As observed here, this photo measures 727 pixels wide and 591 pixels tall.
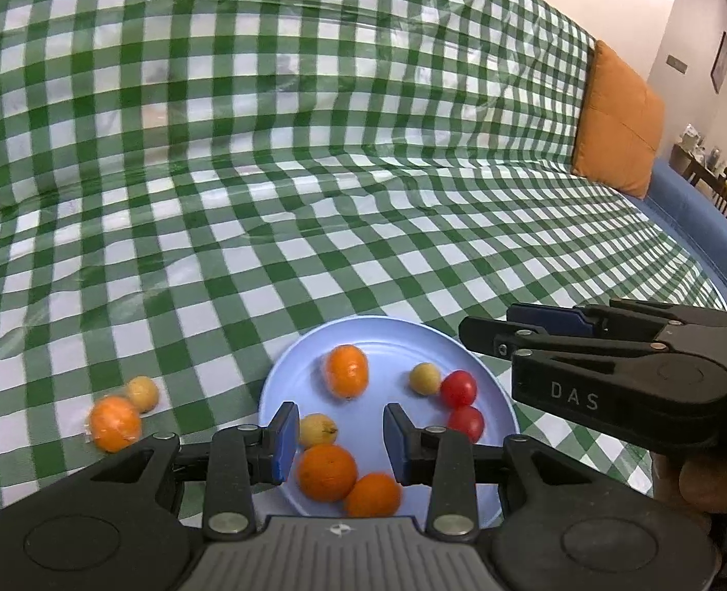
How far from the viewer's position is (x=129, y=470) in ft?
0.231

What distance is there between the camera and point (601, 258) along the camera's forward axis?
619 mm

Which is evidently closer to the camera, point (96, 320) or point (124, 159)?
point (96, 320)

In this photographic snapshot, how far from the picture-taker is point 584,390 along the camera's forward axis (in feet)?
0.374

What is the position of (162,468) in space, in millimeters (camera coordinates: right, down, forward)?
(-44, 38, 70)

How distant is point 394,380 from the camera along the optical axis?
314 mm

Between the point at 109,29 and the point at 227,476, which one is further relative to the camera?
the point at 109,29

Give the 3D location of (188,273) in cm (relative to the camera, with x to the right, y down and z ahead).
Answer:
(-16.9, -2.3, 34.3)

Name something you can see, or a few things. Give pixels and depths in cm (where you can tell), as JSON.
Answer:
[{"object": "light blue plate", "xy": [390, 336], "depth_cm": 33.4}, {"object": "orange cushion", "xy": [616, 120], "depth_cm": 88.0}, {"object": "yellow fruit", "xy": [141, 394], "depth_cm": 23.5}, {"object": "blue seat", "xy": [698, 228]}, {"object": "checked cloth", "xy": [302, 207], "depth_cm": 46.1}]

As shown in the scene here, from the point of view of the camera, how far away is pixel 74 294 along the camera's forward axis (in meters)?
0.287

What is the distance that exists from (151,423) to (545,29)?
3.407 feet

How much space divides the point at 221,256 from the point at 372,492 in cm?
27.4

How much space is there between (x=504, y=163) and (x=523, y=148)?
13.9cm

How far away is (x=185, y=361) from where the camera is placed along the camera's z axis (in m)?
0.285

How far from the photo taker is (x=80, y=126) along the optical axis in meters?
0.339

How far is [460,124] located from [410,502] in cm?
66.9

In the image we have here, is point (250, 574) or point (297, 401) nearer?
point (250, 574)

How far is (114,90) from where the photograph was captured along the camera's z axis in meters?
0.345
